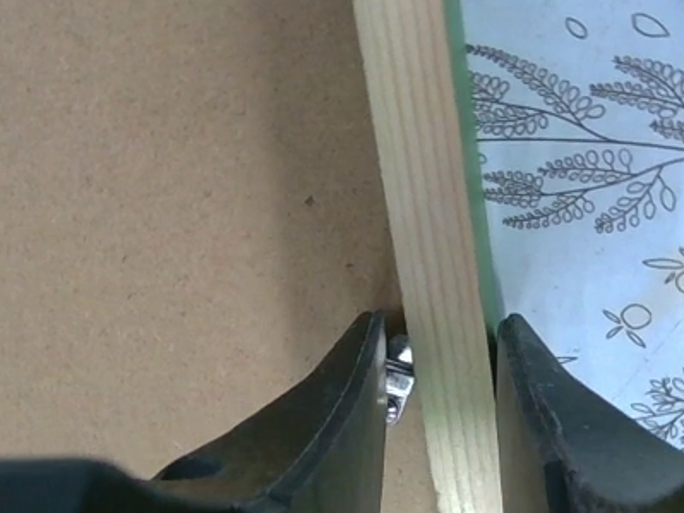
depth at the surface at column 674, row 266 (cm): 14.1
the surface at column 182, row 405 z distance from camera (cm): 17.3
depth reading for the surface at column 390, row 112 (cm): 13.0
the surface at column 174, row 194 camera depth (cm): 15.6
